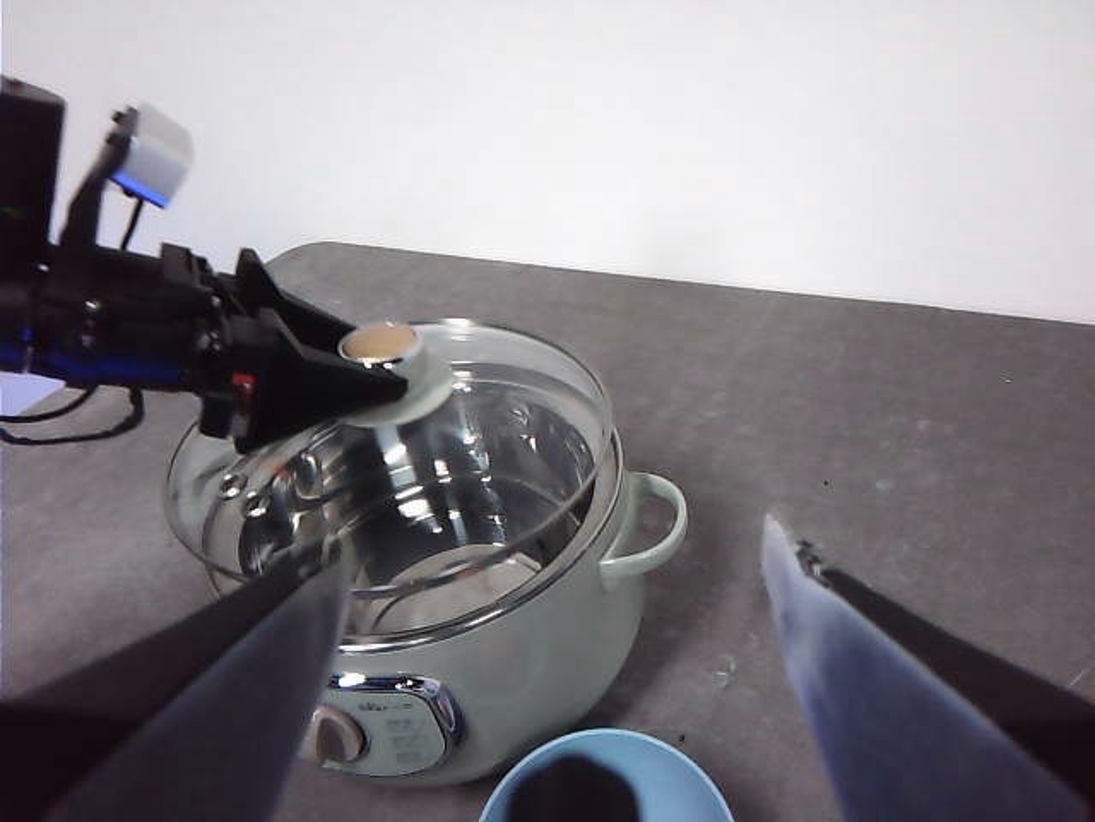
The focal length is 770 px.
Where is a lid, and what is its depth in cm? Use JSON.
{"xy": [450, 480], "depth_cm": 51.8}
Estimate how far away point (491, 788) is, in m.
0.421
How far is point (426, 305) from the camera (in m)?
0.890
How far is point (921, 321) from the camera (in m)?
0.730
